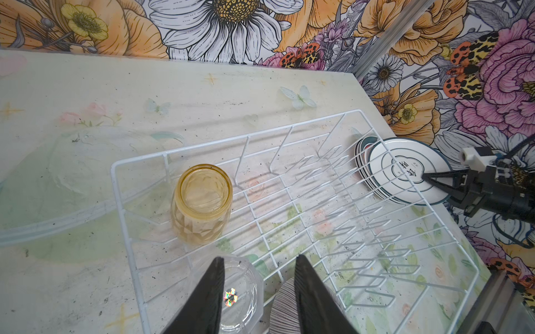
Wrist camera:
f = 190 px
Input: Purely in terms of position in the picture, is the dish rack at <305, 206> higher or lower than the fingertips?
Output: Higher.
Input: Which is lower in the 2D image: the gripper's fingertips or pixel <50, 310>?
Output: Pixel <50, 310>.
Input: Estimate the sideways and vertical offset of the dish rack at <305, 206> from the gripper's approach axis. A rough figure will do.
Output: 10 centimetres right, 16 centimetres down.
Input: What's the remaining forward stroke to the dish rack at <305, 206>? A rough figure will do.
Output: Roughly 24 centimetres.
